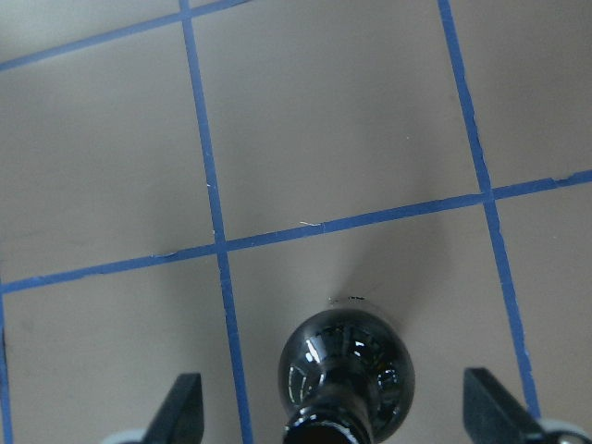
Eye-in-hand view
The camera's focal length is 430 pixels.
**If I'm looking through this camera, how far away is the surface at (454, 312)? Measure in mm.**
362 mm

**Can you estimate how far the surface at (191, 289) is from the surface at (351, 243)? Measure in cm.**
15.5 cm

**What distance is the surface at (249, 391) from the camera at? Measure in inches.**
15.1 in

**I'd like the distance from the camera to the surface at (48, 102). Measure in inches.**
17.5 in

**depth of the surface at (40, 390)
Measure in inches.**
16.3 in

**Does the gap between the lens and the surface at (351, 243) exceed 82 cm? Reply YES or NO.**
NO

